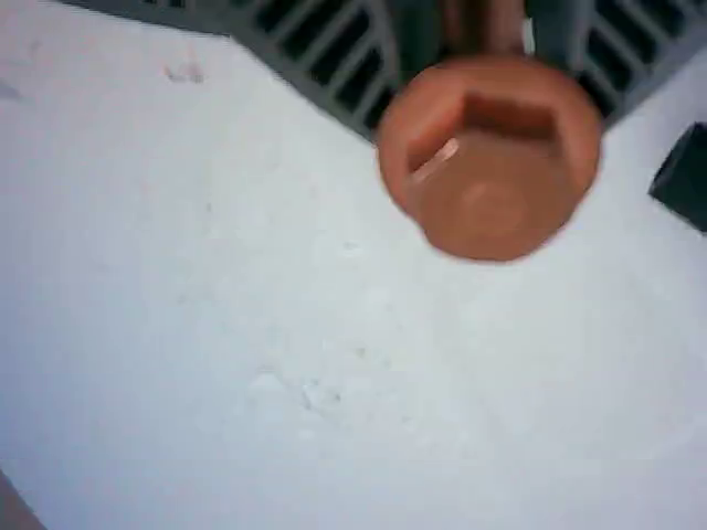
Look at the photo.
What distance is the point at (2, 423) from the camera at, in centimetres? Around 15.9 cm.
